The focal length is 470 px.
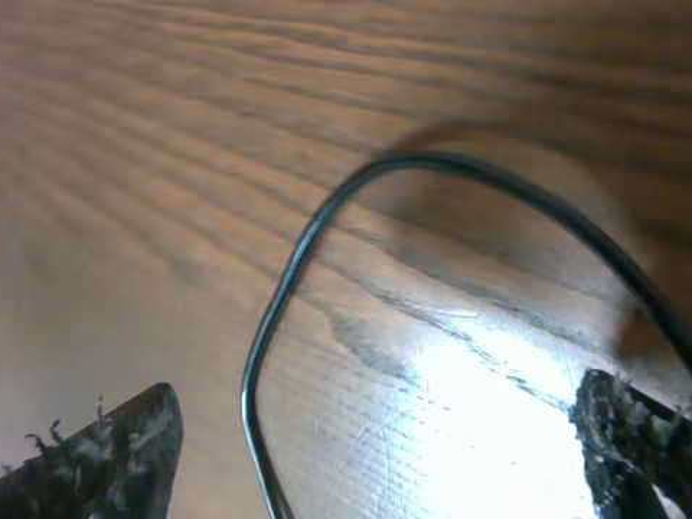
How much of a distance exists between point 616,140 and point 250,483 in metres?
0.174

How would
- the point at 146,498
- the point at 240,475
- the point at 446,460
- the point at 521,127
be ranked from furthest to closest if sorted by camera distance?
the point at 240,475 → the point at 446,460 → the point at 521,127 → the point at 146,498

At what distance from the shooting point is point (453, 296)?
0.124 metres

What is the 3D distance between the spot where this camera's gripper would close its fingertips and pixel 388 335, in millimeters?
46

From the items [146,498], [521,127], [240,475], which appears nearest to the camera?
[146,498]

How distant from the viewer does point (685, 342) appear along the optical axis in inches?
3.77

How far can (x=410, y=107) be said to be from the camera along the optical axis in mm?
122

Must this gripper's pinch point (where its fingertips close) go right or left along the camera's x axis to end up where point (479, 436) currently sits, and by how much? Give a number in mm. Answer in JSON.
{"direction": "right", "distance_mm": 33}

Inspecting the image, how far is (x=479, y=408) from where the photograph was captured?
0.412 ft

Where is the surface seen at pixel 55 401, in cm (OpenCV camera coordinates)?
(-16.6, 8.2, 27.5)

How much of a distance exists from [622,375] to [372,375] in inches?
2.70

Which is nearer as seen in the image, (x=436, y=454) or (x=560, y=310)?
(x=560, y=310)

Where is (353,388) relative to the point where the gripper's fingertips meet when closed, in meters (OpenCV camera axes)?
(-0.001, 0.007, 0.054)

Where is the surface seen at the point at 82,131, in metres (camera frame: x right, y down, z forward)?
(-0.115, -0.056, 0.210)

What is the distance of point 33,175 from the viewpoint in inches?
9.52

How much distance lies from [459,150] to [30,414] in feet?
1.031

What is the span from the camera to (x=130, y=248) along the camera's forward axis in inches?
8.07

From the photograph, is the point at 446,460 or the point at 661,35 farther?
the point at 446,460

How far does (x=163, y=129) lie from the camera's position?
0.179 metres

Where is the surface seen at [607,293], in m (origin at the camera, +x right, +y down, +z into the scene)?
(0.059, 0.008, 0.103)

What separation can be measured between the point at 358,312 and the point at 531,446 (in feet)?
0.196

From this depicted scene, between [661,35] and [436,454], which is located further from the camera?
[436,454]

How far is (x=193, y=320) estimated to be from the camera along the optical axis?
0.189 meters

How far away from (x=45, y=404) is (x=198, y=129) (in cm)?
21.5

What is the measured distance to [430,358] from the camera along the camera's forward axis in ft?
0.431

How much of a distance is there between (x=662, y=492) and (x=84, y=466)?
86 millimetres

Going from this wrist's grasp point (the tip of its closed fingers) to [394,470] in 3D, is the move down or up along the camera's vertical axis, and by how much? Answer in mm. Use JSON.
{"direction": "down", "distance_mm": 32}
